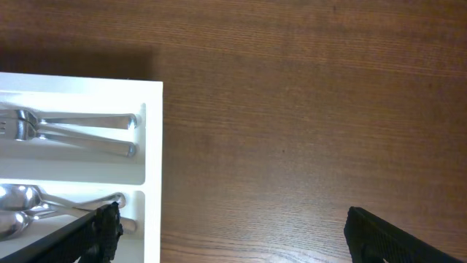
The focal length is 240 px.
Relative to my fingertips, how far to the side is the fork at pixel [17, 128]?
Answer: 0.272m left
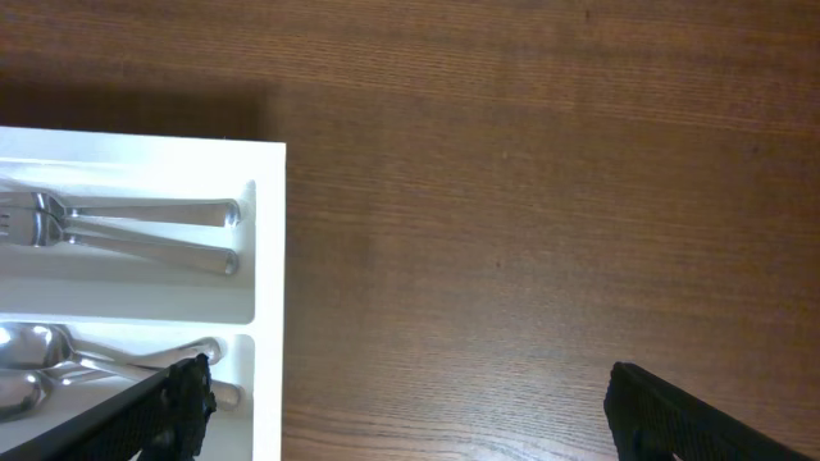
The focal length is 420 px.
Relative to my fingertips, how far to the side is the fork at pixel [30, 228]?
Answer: 0.272m left
